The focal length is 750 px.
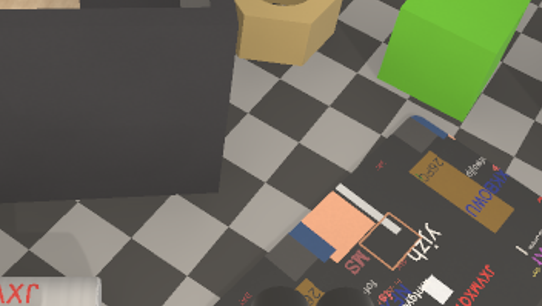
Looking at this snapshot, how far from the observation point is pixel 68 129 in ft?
0.528

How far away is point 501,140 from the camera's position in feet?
0.692

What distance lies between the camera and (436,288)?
17.9cm

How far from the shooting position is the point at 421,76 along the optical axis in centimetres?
21.0
